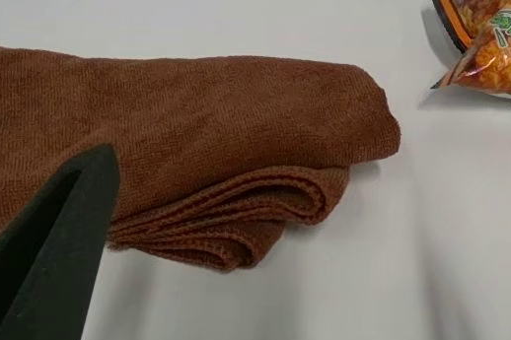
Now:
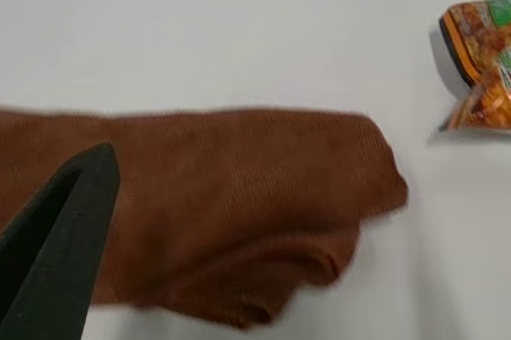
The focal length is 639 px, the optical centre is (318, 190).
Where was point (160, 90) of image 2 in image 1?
[146, 50]
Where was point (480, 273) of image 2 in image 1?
[472, 224]
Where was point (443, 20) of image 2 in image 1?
out of view
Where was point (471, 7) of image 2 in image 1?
out of view
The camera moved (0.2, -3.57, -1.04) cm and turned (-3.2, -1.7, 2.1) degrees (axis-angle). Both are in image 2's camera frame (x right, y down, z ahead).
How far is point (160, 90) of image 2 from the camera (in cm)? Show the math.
Same point in image 1: (146, 50)
Lens distortion: small
Without the rotation = (146, 50) rotated by (3.2, 1.7, -2.1) degrees = (158, 19)
Parallax in y = 19 - 90 = -71 px
Pixels from centre = 19 - 190 = -171 px
Depth = (focal length * move down - pixels from centre * move ahead) / parallax = (639 * (-3.57) - (-171) * (-1.04)) / (-71) = (-2281.23 - 177.84) / (-71) = -2459.07 / (-71) = 34.6 cm
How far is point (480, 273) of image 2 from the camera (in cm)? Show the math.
Same point in image 1: (472, 224)
Lens distortion: small
Without the rotation = (472, 224) rotated by (3.2, 1.7, -2.1) degrees = (493, 182)
Parallax in y = 182 - 273 = -91 px
Pixels from centre = 182 - 190 = -8 px
Depth = (focal length * move down - pixels from centre * move ahead) / parallax = (639 * (-3.57) - (-8) * (-1.04)) / (-91) = (-2281.23 - 8.32) / (-91) = -2289.55 / (-91) = 25.2 cm
